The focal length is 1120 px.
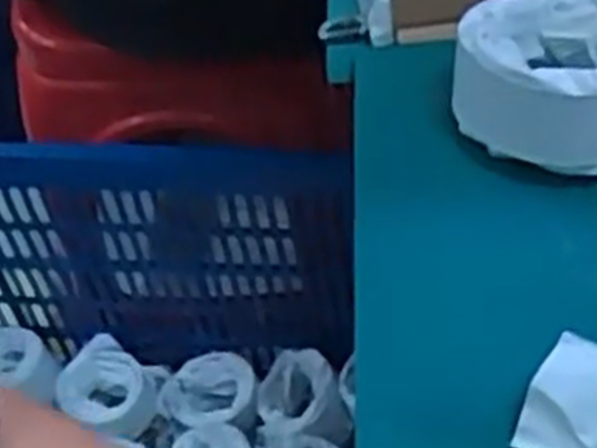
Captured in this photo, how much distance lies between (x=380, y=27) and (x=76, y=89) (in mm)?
567

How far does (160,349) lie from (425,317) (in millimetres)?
847

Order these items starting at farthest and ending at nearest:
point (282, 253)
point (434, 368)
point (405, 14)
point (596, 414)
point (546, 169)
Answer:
point (282, 253), point (405, 14), point (546, 169), point (434, 368), point (596, 414)

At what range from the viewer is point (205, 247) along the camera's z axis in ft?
3.780

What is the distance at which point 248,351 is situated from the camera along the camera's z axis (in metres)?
1.279

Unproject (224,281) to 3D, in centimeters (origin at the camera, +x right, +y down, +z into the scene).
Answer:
(-8.0, 6.2, 121.7)

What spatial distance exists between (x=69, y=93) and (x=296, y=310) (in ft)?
1.080

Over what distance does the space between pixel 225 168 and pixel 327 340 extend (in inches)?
10.51

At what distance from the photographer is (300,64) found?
1.043 m

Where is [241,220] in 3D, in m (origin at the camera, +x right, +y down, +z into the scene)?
(-0.055, -0.003, 1.105)

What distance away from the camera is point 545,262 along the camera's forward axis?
1.629ft

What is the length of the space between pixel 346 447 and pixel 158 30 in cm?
46.7

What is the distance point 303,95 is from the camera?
1.070 m

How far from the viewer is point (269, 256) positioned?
3.739ft

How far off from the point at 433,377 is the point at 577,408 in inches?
2.74

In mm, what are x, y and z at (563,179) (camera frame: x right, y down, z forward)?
(124, -21, 519)

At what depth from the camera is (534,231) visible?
50.6cm

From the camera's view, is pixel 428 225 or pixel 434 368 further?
pixel 428 225

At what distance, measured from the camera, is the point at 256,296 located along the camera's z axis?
4.033ft

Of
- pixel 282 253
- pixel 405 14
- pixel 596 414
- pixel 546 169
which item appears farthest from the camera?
pixel 282 253

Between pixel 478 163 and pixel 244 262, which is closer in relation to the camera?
pixel 478 163

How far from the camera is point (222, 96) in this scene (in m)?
1.096
